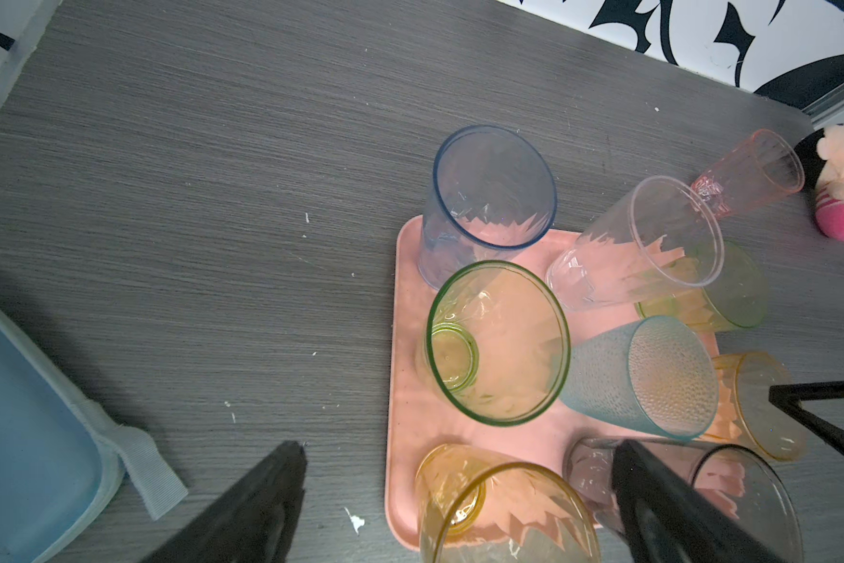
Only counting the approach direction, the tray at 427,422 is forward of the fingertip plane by one hundred thirty-eight millimetres.
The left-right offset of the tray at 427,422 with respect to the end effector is twenty-three millimetres left.
